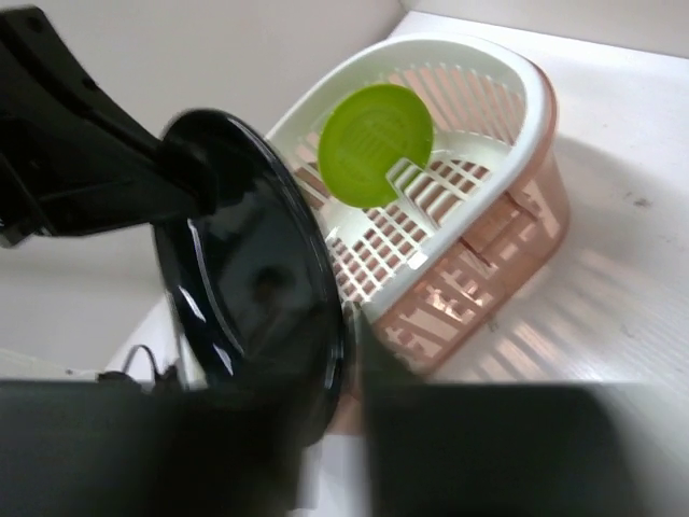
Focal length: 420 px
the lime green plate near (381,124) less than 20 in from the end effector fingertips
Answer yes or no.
yes
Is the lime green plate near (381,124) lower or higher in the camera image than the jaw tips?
The lime green plate near (381,124) is higher in the camera image.
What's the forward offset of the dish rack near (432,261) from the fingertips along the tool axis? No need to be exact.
Something like 10 cm.
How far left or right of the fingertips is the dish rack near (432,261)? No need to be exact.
6 cm right.
